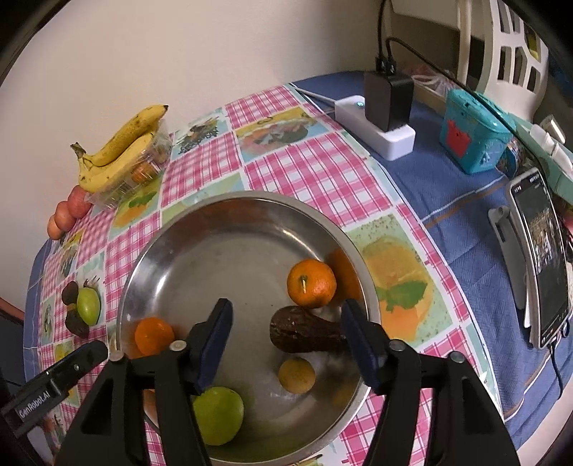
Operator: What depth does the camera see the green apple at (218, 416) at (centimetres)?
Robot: around 11.3 centimetres
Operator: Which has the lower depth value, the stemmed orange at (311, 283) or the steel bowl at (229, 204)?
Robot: the stemmed orange
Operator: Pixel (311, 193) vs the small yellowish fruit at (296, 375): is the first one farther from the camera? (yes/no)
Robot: yes
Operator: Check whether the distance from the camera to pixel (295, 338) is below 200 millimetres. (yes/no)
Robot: yes
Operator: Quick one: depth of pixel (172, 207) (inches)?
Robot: around 9.9 inches
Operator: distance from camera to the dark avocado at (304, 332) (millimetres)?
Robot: around 134 millimetres
